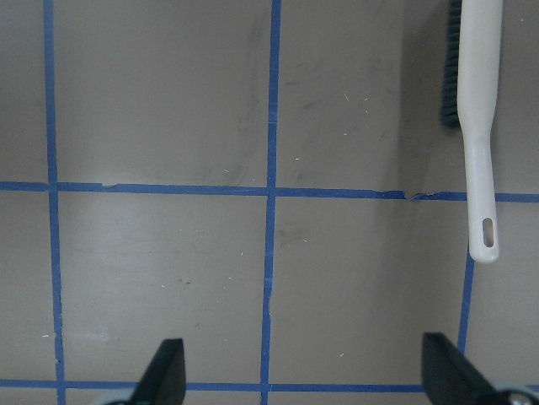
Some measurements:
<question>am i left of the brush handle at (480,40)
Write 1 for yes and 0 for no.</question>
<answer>1</answer>
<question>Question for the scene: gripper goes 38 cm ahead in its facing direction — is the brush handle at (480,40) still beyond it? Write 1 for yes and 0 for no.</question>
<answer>0</answer>
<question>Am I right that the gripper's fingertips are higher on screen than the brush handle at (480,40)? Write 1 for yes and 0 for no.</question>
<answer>0</answer>
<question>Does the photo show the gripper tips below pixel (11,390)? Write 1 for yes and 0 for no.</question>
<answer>0</answer>
